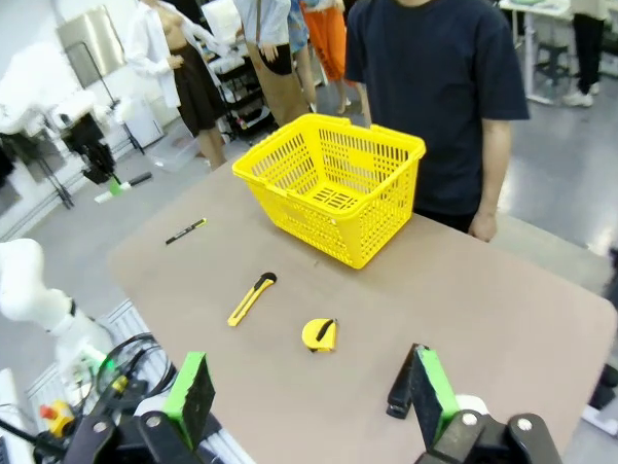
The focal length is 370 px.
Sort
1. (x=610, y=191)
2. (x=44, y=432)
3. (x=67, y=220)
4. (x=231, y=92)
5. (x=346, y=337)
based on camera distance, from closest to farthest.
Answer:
1. (x=346, y=337)
2. (x=44, y=432)
3. (x=610, y=191)
4. (x=231, y=92)
5. (x=67, y=220)

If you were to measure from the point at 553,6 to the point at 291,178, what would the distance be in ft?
9.943

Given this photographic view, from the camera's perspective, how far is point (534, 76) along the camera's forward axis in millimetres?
3032

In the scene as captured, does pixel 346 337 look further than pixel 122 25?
No

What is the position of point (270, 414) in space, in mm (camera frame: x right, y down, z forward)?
(-63, 302, 570)

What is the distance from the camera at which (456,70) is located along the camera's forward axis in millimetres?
684

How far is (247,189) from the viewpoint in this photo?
107.2 centimetres

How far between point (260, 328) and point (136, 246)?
0.541m

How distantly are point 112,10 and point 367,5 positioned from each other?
3.901 meters

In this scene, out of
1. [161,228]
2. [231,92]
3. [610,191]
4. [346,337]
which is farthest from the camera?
[231,92]

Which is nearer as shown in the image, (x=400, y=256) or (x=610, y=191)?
(x=400, y=256)

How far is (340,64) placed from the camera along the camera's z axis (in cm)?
288.1

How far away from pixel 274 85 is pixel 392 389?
1.999 m

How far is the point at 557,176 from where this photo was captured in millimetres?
2035

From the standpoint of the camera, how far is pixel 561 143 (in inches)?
88.84

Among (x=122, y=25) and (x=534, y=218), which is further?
(x=122, y=25)

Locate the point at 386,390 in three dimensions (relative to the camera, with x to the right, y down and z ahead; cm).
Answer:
(12.4, 25.3, 55.3)

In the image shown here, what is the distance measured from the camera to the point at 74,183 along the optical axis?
3769 millimetres

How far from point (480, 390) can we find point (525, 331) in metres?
0.136

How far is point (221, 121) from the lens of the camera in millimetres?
3305

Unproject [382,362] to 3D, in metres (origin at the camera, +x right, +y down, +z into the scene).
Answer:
(0.122, 0.217, 0.591)

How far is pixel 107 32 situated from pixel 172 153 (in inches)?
69.34

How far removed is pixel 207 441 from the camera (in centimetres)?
69.0
